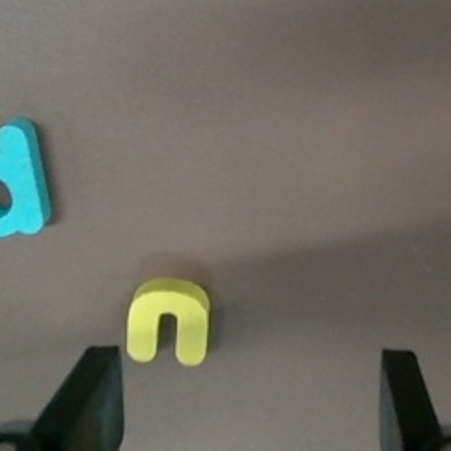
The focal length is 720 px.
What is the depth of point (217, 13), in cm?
19.1
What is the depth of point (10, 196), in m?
0.201
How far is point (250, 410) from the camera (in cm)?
22.6
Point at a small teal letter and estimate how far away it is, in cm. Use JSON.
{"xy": [13, 163], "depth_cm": 19.0}
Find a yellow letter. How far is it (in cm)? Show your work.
Pixel: (163, 297)
Edges: (130, 316), (208, 324)
Apparent span = sqrt((208 - 130)^2 + (324 - 316)^2) = 78 px
Physical span ≈ 2.2 cm
Depth = focal length * physical span / apparent span = 720 * 2.2 / 78 = 20.3 cm
